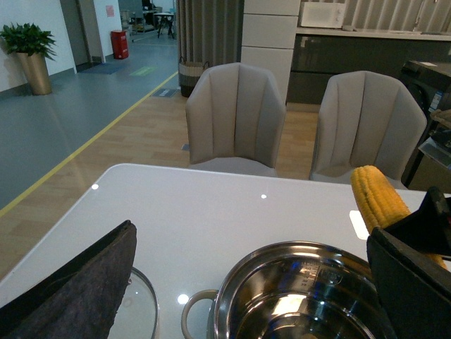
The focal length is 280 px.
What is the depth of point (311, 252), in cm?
37.9
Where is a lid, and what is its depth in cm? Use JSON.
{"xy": [141, 311], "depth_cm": 44.9}
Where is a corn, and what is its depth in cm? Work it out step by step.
Location: (376, 200)
Endpoints: (357, 204), (392, 187)
Size in pixels = sqrt((392 - 357)^2 + (204 - 187)^2) = 39 px
Real size: about 3.8 cm
Depth = focal length * real size / size in pixels = 280 * 3.8 / 39 = 27.3 cm
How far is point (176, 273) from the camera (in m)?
0.52
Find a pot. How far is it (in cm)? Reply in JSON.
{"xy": [296, 254], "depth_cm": 37.9}
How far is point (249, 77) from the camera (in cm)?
136.3
